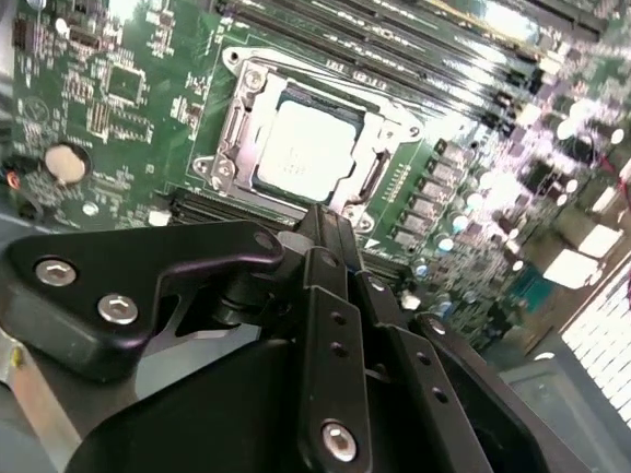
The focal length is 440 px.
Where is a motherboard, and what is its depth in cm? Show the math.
Position in the image: (451, 123)
Opposite edges: (18, 173), (627, 173)
Span in the image = 627 - 18 = 609 px
Physical span ~ 30.7 cm
Distance = focal length * physical span / span in the image = 440 * 30.7 / 609 = 22.2 cm
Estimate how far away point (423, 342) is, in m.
0.103
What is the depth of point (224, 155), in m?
0.221
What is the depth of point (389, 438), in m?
0.079
